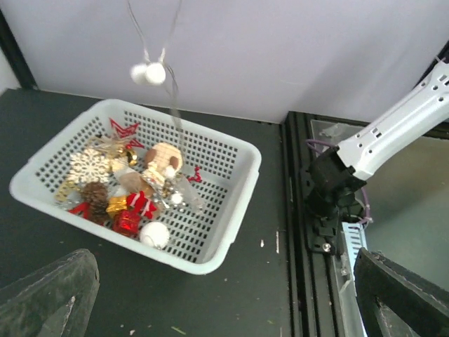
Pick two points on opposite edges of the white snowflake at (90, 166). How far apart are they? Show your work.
Physical size: about 6.8 cm
Endpoints: (71, 166), (109, 166)
Size in the image = 109 - 71 = 38 px
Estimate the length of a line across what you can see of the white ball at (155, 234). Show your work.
Physical size: about 4.8 cm
Endpoints: (140, 231), (169, 237)
Size in the image = sqrt((169 - 140)^2 + (237 - 231)^2) = 30 px
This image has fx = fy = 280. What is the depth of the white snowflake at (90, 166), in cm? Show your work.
Depth = focal length * physical size / size in the image = 280 * 6.8 / 38 = 50.1 cm
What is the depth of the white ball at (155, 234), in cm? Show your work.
Depth = focal length * physical size / size in the image = 280 * 4.8 / 30 = 44.8 cm
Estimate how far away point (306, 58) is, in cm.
65.3
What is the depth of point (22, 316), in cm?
6.1
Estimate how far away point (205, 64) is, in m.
0.686
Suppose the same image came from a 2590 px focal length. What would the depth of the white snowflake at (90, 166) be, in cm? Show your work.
Depth = focal length * physical size / size in the image = 2590 * 6.8 / 38 = 463.5 cm
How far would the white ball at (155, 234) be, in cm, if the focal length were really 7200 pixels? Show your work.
Depth = focal length * physical size / size in the image = 7200 * 4.8 / 30 = 1152.0 cm
